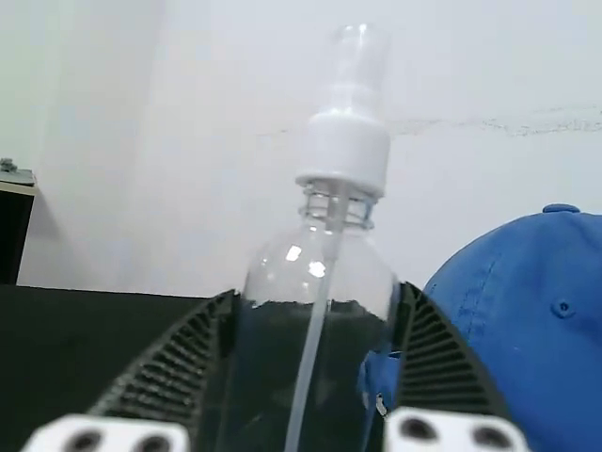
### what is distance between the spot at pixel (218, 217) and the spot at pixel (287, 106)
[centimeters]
I'd say 26.2 cm.

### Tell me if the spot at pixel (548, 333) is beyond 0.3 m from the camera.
Nope

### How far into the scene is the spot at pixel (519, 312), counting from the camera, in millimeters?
Estimated at 162 mm.

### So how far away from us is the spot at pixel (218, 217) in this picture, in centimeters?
87.4 cm.

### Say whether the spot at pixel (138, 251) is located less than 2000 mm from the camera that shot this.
Yep

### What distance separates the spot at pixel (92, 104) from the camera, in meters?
The camera is 1.410 m from the spot at pixel (92, 104).

